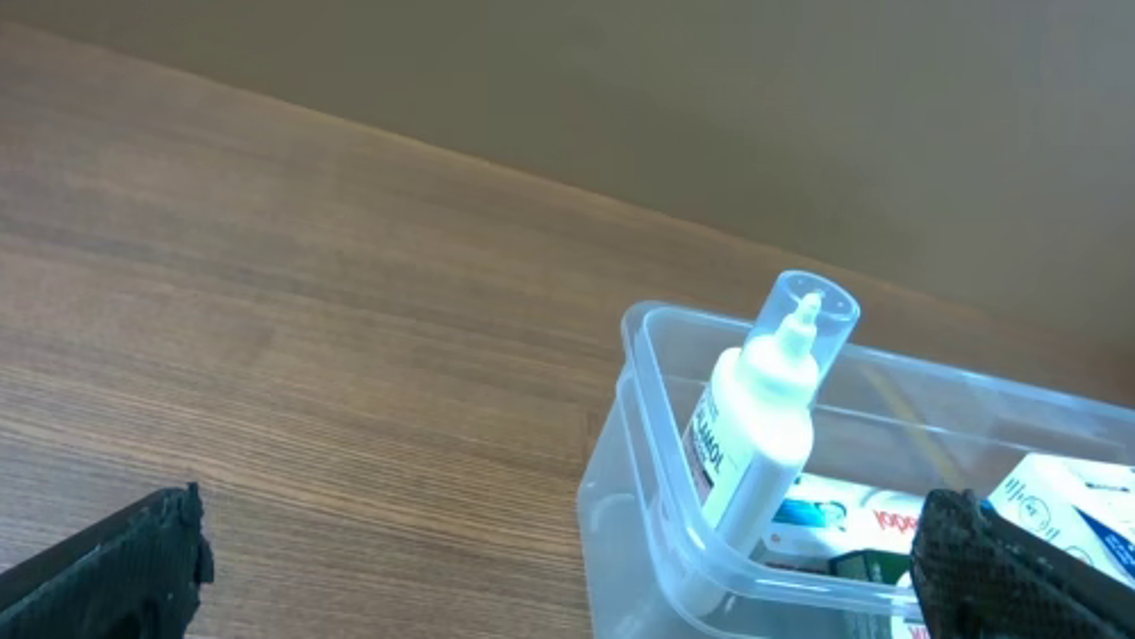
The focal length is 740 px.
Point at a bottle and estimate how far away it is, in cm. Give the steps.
Position in the image: (751, 426)
Edges: (709, 381), (812, 429)
Apparent span = sqrt((812 - 709)^2 + (429 - 381)^2) = 114 px
True span ≈ 3.9 cm
Depth = focal length * true span / apparent span = 740 * 3.9 / 114 = 25.3 cm
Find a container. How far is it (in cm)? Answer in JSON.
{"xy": [929, 426], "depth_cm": 35.3}
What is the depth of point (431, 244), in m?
0.482
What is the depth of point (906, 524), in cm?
34.1
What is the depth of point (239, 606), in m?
0.244
